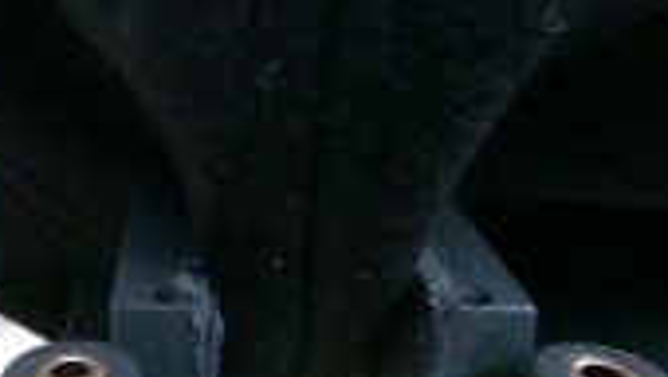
(1) So how far away from us is the hat near (398, 9) in this picture (mm)?
Solution: 65 mm.
(2) What depth does the camera see the point at (9, 335) at (mm)?
Solution: 271 mm.
(3) Give me the depth of the point at (497, 9). Give it in mm.
Solution: 65 mm.
(4) how far apart the point at (127, 25) and the hat near (398, 9)
Give it in mm.
Solution: 22 mm.
(5) Is the point at (127, 25) more than 160 mm from where the picture was taken?
Solution: No.
